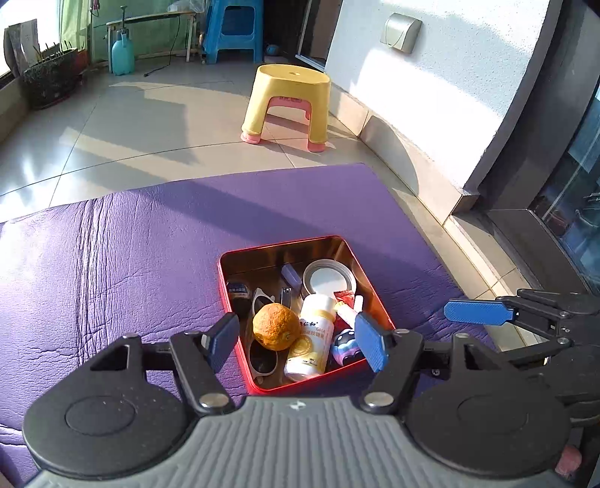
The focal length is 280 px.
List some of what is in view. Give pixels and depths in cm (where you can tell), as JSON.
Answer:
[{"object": "potted plant", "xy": [49, 75]}, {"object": "red tin box", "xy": [380, 305], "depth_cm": 34.3}, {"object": "purple mat", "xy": [113, 270], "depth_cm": 36.7}, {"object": "round white lid", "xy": [328, 280], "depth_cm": 39.5}, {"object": "white wall", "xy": [450, 94], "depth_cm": 51.0}, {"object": "blue spray bottle", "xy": [123, 54], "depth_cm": 99.6}]

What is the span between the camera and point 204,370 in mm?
72

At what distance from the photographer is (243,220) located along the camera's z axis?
1.582 feet

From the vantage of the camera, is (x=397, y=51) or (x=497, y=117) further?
(x=397, y=51)

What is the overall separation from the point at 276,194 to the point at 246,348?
1.067 feet

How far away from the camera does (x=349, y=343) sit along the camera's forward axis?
0.995 ft

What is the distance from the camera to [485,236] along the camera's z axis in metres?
0.559

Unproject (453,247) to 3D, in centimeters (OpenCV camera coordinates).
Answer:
(36.0, -0.7, 57.2)

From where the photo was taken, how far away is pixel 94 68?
1.113 metres

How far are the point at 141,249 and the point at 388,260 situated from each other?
42.0cm

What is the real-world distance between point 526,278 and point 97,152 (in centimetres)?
113.6

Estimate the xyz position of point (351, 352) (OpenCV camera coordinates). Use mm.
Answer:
(62, 116, 300)

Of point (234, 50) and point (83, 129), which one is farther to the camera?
point (234, 50)

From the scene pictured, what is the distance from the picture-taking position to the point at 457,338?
88 millimetres

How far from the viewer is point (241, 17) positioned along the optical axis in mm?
1147

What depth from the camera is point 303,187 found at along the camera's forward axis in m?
0.572

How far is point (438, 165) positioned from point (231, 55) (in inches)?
55.88

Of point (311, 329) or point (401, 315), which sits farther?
point (401, 315)
